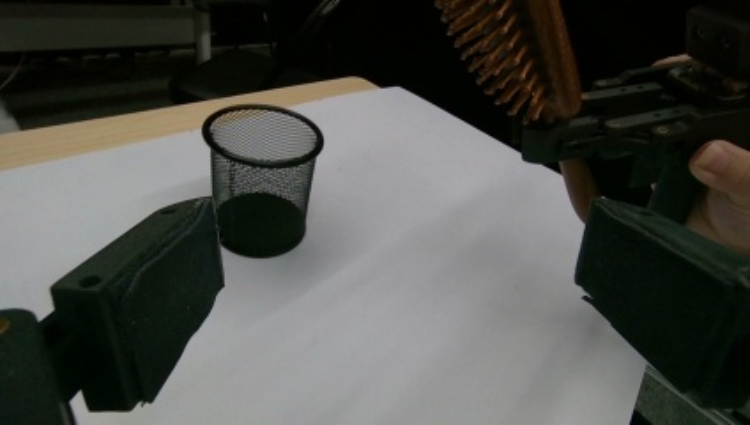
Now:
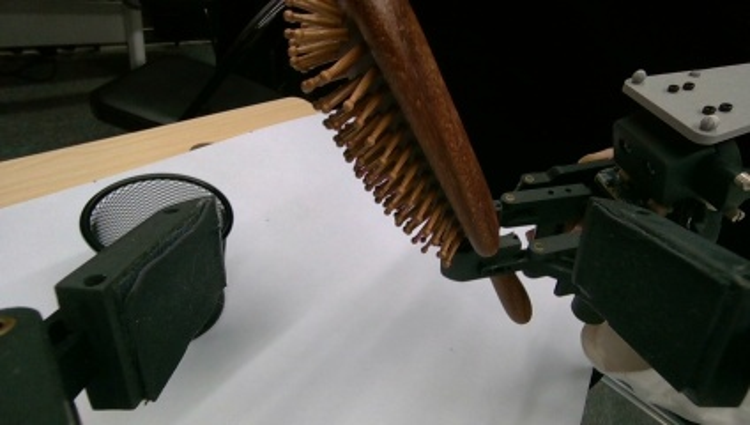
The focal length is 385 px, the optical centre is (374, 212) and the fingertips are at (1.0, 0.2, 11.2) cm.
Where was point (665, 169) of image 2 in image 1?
[740, 36]
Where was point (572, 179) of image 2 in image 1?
[644, 79]
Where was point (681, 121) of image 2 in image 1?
out of view
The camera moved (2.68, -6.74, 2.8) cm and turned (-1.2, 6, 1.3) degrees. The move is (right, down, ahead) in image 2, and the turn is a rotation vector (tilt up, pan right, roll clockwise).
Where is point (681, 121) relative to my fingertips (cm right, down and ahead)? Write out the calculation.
In image 1: out of view, so can't triangulate
Depth: about 15.9 cm
Right of the camera = (x - centre x) * depth / focal length = (681 - 374) * 15.9 / 385 = 12.7 cm
Down from the camera = (y - centre y) * depth / focal length = (121 - 212) * 15.9 / 385 = -3.8 cm
From the fingertips = (right, down, depth) - fingertips = (12.7, -3.8, 15.9) - (1.0, 0.2, 11.2) = (11.7, -4.0, 4.7) cm
Between the fingers? no
